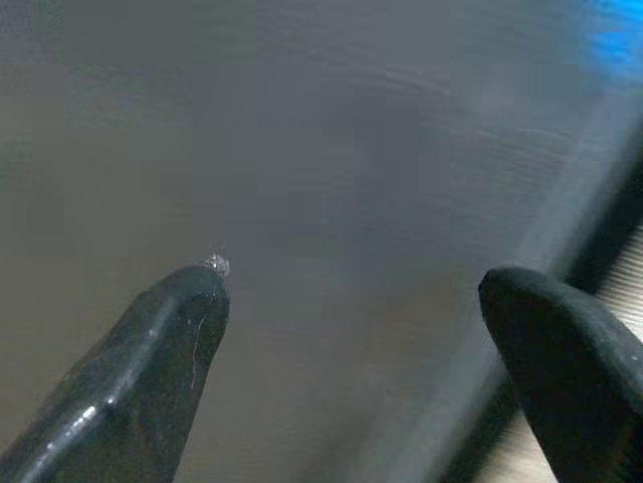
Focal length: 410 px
Find the distance between the spot at pixel 624,335 and the camera. [centimetres] Answer in JSON.
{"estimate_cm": 6.4}
Compute the depth difference, the spot at pixel 185,285 minus the spot at pixel 122,410. [centimetres] Answer in JSON.
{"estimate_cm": 2.3}
distance from camera to the spot at pixel 161,314, in centimetres? Answer in JSON.
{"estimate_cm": 6.8}
